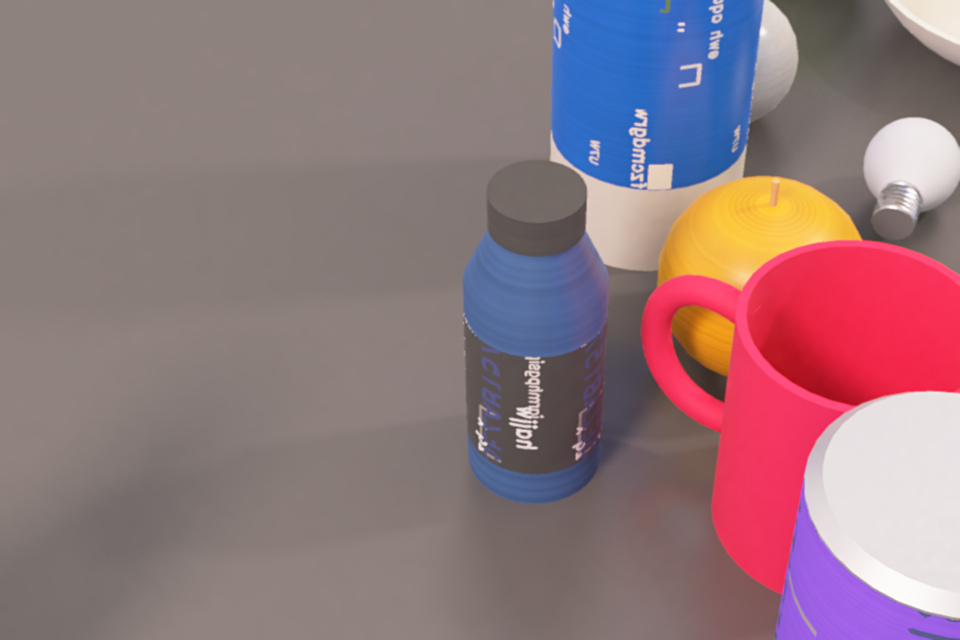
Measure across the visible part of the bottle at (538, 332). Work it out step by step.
Real size: about 4.4 cm
Opposite edges: (464, 332), (606, 332)
Size in the image = 606 - 464 = 142 px
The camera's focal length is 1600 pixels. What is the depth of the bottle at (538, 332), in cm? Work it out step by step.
Distance = focal length * real size / size in the image = 1600 * 4.4 / 142 = 49.6 cm
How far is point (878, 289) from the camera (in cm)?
50.7
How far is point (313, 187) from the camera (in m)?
0.66
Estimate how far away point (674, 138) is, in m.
0.58
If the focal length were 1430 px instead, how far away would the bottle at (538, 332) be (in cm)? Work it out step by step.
Distance = focal length * real size / size in the image = 1430 * 4.4 / 142 = 44.3 cm
